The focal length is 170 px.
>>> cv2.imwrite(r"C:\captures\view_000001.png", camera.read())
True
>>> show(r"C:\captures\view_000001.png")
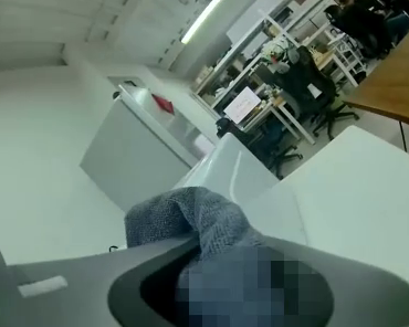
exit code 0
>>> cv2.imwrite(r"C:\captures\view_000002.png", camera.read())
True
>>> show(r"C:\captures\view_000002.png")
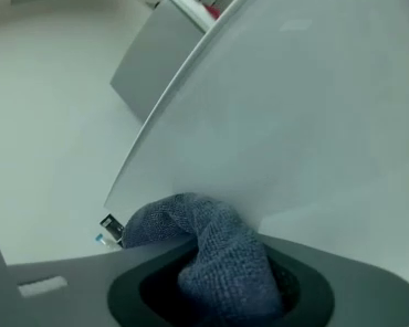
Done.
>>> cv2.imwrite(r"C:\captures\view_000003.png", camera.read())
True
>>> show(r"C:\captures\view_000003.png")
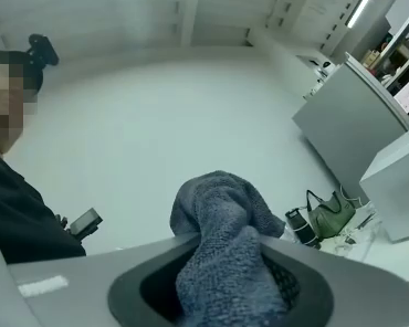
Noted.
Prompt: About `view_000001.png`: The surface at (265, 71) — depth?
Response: 2.18 m

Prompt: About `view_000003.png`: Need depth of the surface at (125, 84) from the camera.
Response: 1.14 m

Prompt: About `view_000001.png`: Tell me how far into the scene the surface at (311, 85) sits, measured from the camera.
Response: 1.43 m

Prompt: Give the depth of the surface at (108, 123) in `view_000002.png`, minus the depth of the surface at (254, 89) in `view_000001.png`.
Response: -1.77 m

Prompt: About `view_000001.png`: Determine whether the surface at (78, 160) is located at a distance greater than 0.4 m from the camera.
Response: yep

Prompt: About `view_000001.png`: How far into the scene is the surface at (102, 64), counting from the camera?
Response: 1.46 m

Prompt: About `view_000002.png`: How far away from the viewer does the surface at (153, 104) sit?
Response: 0.74 m

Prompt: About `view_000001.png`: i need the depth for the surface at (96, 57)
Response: 1.47 m

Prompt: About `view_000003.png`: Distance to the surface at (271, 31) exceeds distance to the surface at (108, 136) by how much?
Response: 0.76 m

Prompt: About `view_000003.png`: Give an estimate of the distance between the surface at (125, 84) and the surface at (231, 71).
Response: 0.93 m

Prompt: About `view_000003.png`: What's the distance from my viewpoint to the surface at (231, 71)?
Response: 1.42 m

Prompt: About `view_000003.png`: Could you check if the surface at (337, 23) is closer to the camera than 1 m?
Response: nope

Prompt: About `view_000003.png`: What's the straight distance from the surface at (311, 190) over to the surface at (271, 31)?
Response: 2.04 m

